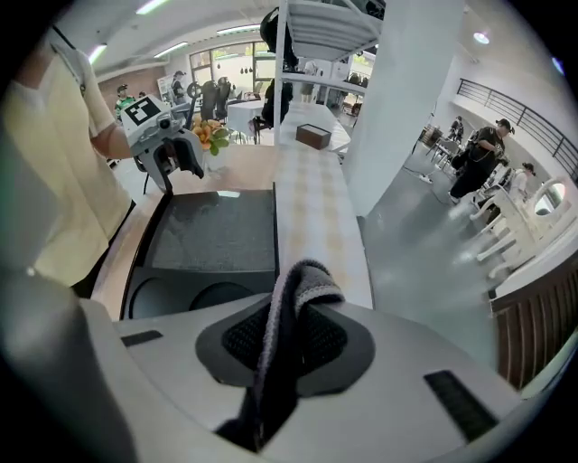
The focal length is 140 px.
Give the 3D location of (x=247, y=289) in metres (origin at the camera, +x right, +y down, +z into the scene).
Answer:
(-0.042, 0.063, 0.127)

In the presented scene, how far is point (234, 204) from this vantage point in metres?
0.207

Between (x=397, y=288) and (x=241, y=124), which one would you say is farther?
(x=241, y=124)

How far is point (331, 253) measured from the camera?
0.797ft

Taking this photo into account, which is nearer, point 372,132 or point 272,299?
point 272,299

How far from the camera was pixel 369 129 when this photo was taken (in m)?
0.496

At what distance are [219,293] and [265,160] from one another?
1.300 ft

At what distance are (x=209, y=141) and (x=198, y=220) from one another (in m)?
0.218

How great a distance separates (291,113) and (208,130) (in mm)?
1482

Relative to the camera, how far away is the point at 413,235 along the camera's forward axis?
102.1 centimetres

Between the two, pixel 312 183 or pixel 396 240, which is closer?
pixel 312 183

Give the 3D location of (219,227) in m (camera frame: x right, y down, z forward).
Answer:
(-0.099, 0.000, 0.181)

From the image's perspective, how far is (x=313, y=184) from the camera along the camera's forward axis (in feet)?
1.154

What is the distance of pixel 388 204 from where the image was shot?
1229 mm

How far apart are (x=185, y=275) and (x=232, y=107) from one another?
231.8 cm

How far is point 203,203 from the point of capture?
20.4 centimetres

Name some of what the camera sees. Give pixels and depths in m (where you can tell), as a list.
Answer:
- box (212,236): 0.171 m
- cloth (287,316)

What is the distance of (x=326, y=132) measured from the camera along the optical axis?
78.6cm
